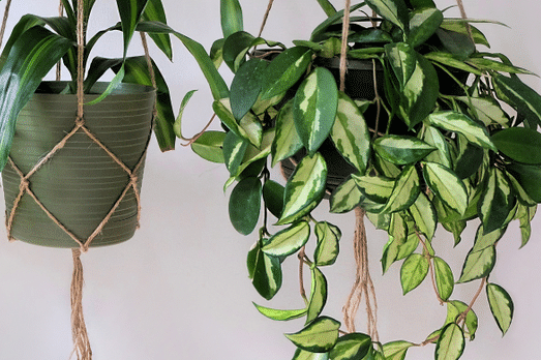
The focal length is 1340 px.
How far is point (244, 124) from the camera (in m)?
1.46
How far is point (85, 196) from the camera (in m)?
1.49
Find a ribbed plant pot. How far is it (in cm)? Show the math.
Pixel: (78, 166)
Endpoints: (38, 244), (119, 85)
Span in pixels = sqrt((119 - 38)^2 + (244 - 85)^2) = 178 px
Physical span: about 19.9 cm
Distance = focal length * physical span / span in pixels = 1340 * 19.9 / 178 = 149.8 cm
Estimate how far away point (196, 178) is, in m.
1.80
